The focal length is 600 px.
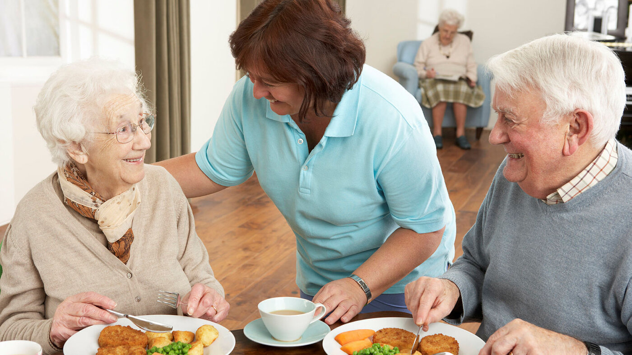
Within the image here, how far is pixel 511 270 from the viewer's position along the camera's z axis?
4.06ft

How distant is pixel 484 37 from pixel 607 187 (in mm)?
7288

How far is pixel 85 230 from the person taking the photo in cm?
130

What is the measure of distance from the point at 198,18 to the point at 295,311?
14.2 feet

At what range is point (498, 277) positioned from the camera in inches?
49.9

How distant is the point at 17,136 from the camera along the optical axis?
3.76 metres

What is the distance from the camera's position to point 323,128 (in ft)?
4.84

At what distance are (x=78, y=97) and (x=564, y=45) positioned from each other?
0.99 metres

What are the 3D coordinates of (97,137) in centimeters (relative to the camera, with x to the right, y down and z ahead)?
(-48, -9, 133)

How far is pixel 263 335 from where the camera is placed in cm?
112

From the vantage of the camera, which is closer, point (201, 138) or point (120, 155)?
point (120, 155)

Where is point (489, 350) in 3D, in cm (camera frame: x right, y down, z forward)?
(30, 30, 103)

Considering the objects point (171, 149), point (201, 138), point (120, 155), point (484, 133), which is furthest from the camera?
point (484, 133)

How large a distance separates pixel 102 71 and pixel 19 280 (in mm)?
483

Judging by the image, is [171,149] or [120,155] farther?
[171,149]

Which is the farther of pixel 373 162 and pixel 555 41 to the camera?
pixel 373 162

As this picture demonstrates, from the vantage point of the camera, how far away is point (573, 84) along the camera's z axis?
3.54 feet

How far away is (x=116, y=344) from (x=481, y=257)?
0.82 m

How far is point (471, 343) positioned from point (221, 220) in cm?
327

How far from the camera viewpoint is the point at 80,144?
1327 mm

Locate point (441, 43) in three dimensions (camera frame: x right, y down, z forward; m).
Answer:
(1.51, -1.62, 7.21)

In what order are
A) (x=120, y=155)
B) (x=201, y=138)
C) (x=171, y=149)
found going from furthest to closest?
(x=201, y=138)
(x=171, y=149)
(x=120, y=155)

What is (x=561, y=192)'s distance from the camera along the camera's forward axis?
1146 mm
